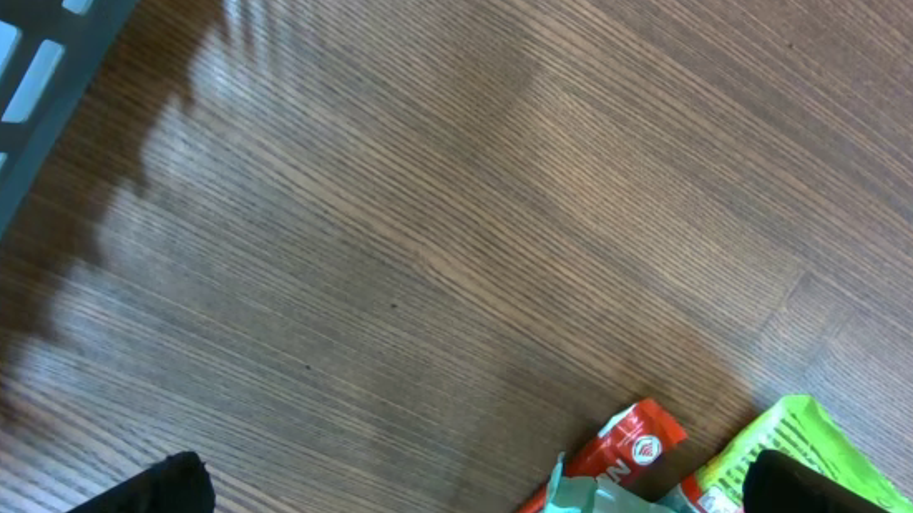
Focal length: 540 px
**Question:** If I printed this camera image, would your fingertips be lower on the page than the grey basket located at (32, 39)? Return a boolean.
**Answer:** True.

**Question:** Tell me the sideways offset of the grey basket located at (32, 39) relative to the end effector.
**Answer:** It comes to 11.9 cm to the left.

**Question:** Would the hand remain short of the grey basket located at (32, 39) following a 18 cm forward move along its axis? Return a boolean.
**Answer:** False

